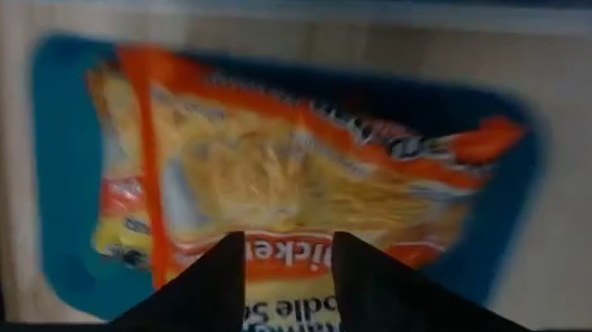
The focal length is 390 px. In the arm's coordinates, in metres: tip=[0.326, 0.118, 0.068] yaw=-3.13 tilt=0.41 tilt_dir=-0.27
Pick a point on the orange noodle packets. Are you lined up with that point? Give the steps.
Orange noodle packets: pixel (282, 170)
Spot straight below the gripper: (308, 239)
Offset right in the image ≈ -0.008 m
Offset up in the image ≈ 0.022 m
Image right, in the arm's axes = (cos(yaw), sin(yaw)) = (cos(-3.13), sin(-3.13)) = (-1.000, -0.012)
Image up, in the arm's axes = (-sin(yaw), cos(yaw)) = (0.012, -1.000)
Move = offset right · image right + offset up · image up = -0.008 · (-1.000, -0.012) + 0.022 · (0.012, -1.000) = (0.008, -0.022) m
New position = tip + move = (0.326, 0.118) + (0.008, -0.022) = (0.334, 0.096) m
Distance to move = √(0.008² + (-0.022)²) = 0.023 m
Lined up (within 0.02 m)? 0.023 ≥ 0.02, so no
